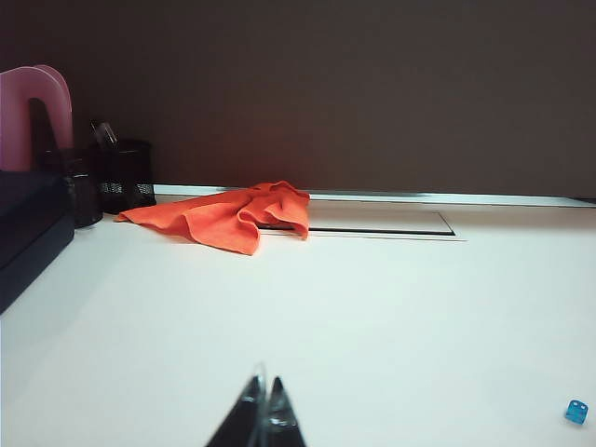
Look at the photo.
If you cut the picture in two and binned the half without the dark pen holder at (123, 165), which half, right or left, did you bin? Right.
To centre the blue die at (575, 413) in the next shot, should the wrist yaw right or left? Right.
